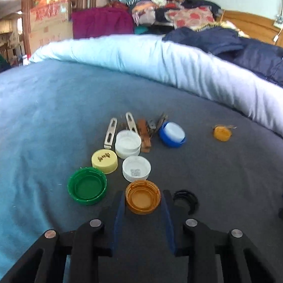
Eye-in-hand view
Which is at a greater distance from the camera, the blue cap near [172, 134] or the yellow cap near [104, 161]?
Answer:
The blue cap
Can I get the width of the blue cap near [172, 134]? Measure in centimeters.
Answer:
~3.8cm
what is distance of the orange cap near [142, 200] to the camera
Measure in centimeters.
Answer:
~11.9cm
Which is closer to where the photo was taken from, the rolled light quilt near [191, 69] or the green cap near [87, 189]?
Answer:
The green cap
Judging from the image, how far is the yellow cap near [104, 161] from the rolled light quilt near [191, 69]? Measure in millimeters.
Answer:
~290mm
